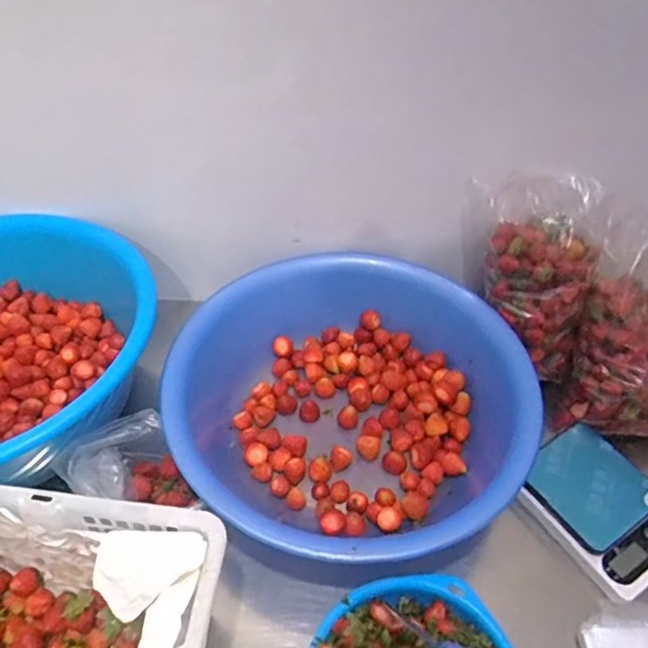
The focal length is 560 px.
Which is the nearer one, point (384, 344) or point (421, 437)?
point (421, 437)

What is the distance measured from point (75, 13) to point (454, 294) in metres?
0.544

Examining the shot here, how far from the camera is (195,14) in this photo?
23.66 inches

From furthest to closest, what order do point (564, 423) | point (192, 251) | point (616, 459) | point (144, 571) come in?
point (192, 251), point (564, 423), point (616, 459), point (144, 571)

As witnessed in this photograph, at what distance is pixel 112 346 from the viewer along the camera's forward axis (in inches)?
29.86

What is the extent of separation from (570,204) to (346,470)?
0.419 metres

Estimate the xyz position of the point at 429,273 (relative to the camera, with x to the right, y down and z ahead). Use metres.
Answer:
(0.141, -0.068, 0.753)

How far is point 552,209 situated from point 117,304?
586 millimetres

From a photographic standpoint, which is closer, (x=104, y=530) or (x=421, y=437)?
(x=104, y=530)

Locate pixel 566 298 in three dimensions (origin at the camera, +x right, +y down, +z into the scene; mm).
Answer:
(294, -30, 683)

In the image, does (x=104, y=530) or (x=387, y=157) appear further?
(x=387, y=157)

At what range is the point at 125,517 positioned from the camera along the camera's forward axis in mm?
472

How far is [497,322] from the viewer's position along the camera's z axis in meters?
0.709

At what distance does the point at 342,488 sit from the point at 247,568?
0.135m

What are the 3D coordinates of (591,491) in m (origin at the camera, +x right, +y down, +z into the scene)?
(0.300, 0.188, 0.631)

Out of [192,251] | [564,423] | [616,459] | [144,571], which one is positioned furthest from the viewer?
[192,251]

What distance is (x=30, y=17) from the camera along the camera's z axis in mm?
614

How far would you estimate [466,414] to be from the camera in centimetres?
69.6

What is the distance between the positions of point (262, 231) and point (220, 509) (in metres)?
0.450

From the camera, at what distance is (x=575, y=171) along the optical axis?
2.187 ft

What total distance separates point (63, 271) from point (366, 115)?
45.8 centimetres

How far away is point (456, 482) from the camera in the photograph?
0.650 meters

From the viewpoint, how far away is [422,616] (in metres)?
0.523
